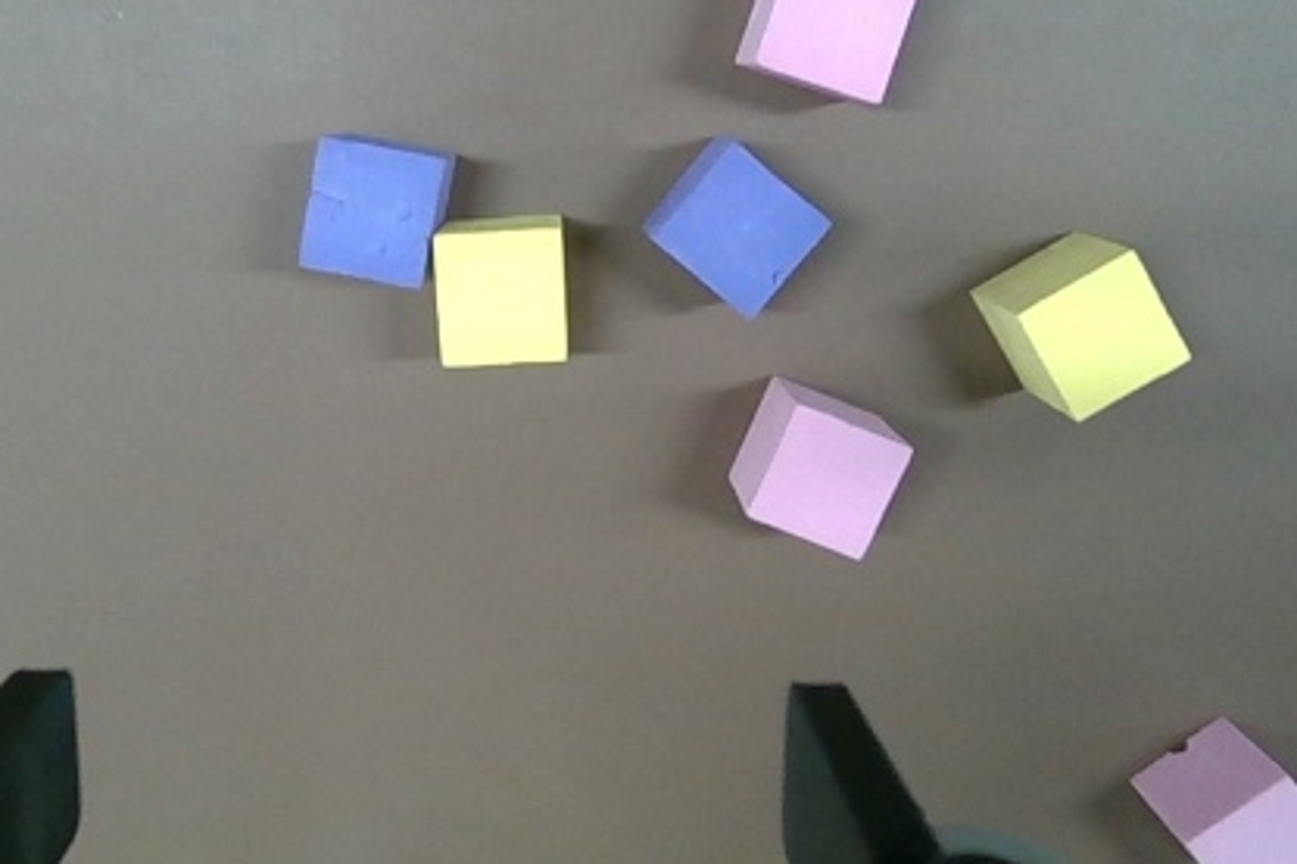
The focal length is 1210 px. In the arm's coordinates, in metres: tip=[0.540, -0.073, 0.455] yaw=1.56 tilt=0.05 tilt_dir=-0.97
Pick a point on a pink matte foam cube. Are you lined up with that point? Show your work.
Pink matte foam cube: pixel (821, 463)
Going straight down, the gripper lands at: (525, 318)
Gap right in the picture: about 0.137 m
Gap up in the picture: about -0.070 m
Picture right, in the arm's axes = (cos(yaw), sin(yaw)) = (cos(1.56), sin(1.56)) = (0.011, 1.000)
Picture up, in the arm's axes = (-sin(yaw), cos(yaw)) = (-1.000, 0.011)
Move = gap right * picture right + gap up * picture up = 0.137 * (0.011, 1.000) + (-0.070) * (-1.000, 0.011) = (0.072, 0.136) m
Target = tip + move = (0.540, -0.073) + (0.072, 0.136) = (0.612, 0.063) m
Distance to move = sqrt(0.072^2 + 0.136^2) = 0.154 m
Lined up (within 0.02 m)? 0.154 >= 0.02, so no
